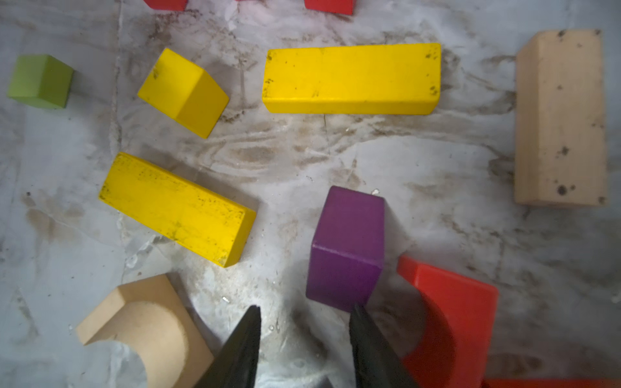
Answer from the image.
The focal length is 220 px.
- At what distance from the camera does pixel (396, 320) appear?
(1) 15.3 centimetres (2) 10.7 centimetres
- 2
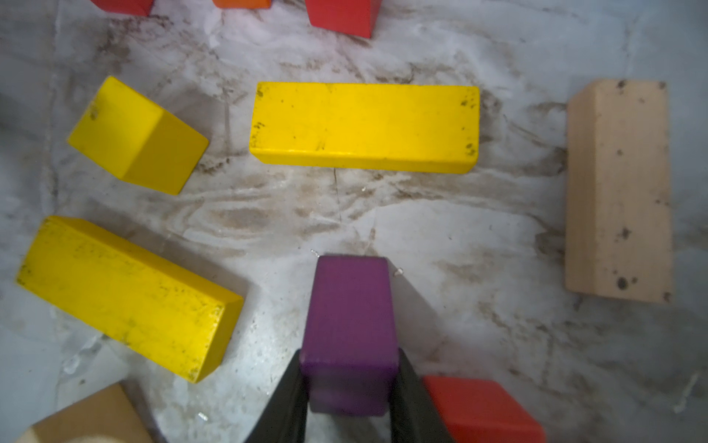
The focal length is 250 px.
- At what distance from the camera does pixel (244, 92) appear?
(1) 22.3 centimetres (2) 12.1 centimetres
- 2
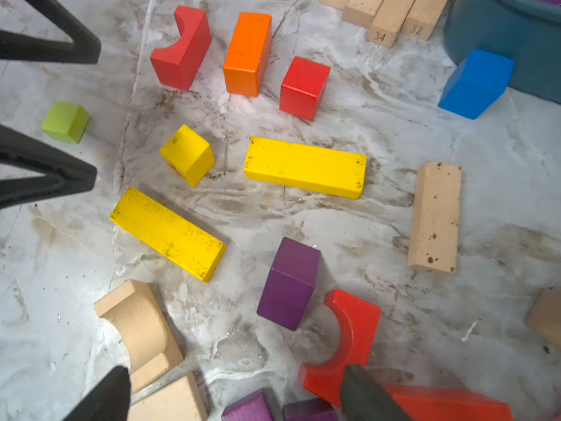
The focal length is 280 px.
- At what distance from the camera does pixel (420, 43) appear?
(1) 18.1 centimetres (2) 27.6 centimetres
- 2
